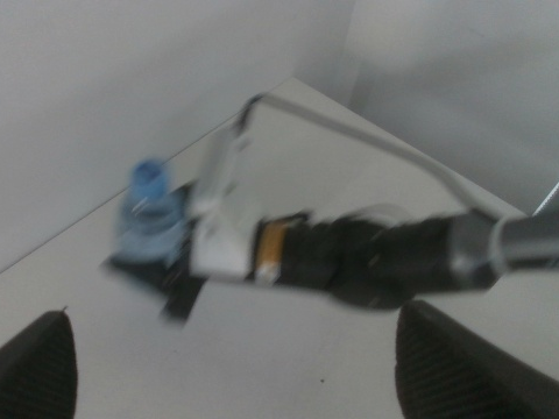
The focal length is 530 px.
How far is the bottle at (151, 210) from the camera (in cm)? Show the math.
Physical span ≈ 8.9 cm
Opposite edges: (148, 261), (156, 159)
Apparent span = √((156 - 148)² + (261 - 159)²) = 102 px
Depth = focal length × physical span / apparent span = 530 × 8.9 / 102 = 46.2 cm
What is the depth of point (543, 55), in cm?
68.7
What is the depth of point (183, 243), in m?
0.43
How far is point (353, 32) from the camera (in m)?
0.88
